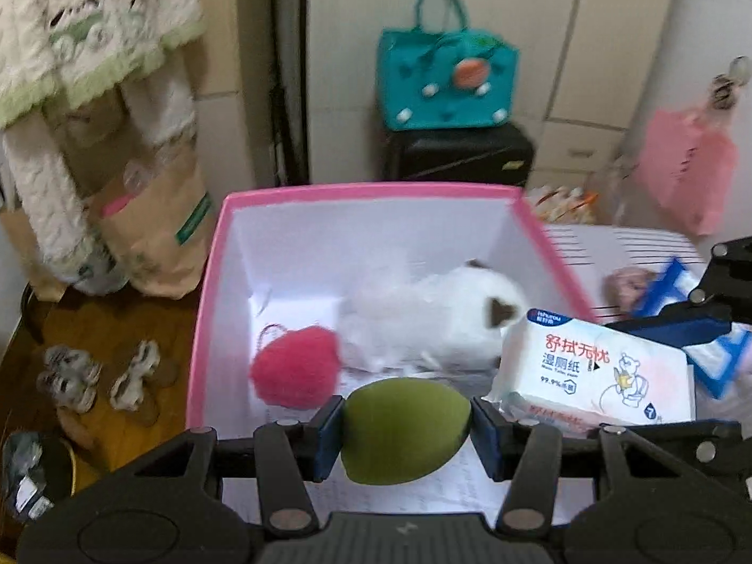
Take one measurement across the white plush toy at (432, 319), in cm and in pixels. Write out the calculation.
Real size ≈ 6.3 cm
Opposite edges: (430, 275), (436, 370)
Size in the image = √((436 - 430)² + (370 - 275)²) = 95 px
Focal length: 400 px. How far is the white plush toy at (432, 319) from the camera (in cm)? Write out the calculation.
Depth = focal length × real size / size in the image = 400 × 6.3 / 95 = 26.5 cm
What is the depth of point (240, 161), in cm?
105.7
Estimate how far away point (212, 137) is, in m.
0.975
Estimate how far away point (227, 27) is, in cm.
73.6
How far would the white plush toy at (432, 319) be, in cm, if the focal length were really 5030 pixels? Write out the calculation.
Depth = focal length × real size / size in the image = 5030 × 6.3 / 95 = 333.6 cm
